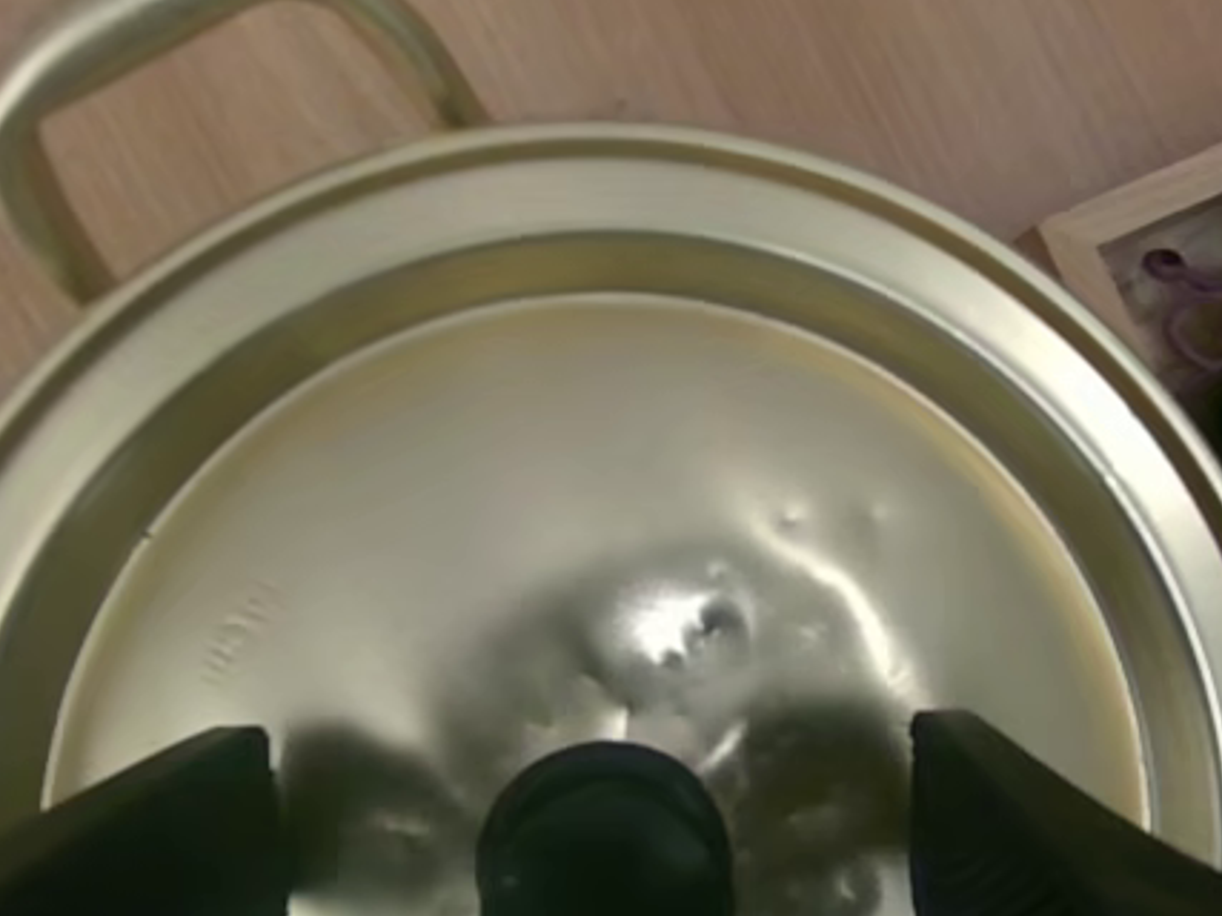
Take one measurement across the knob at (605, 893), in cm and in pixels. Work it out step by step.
True size ≈ 2.3 cm
Endpoints: (480, 901), (734, 885)
Size in the image = √((734 - 480)² + (901 - 885)²) = 255 px
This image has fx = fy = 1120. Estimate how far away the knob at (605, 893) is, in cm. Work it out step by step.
Distance = focal length × true size / size in the image = 1120 × 2.3 / 255 = 10.1 cm
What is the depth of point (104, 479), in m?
0.122
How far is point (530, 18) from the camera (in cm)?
21.2
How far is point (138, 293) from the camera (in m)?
0.122
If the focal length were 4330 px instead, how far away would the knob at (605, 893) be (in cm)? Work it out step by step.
Distance = focal length × true size / size in the image = 4330 × 2.3 / 255 = 39.1 cm
